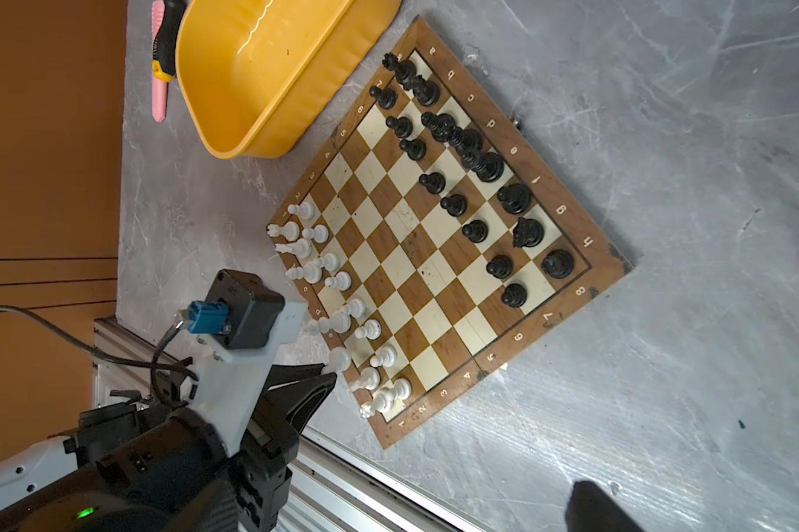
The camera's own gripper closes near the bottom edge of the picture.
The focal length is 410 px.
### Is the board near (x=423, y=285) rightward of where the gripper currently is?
yes

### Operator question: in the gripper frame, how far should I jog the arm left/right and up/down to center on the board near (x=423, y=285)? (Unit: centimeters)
2.2cm to the right; 6.9cm down

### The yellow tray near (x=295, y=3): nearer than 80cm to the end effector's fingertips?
yes

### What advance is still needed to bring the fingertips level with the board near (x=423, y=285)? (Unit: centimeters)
22.3cm

